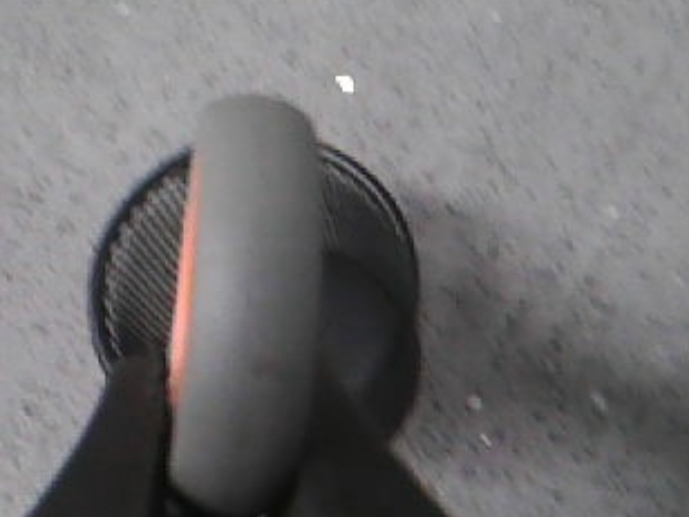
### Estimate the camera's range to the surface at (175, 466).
9.1 cm

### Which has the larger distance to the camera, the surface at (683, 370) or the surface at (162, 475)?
the surface at (683, 370)

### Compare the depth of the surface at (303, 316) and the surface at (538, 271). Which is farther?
the surface at (538, 271)

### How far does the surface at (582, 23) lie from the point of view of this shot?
41.5 cm

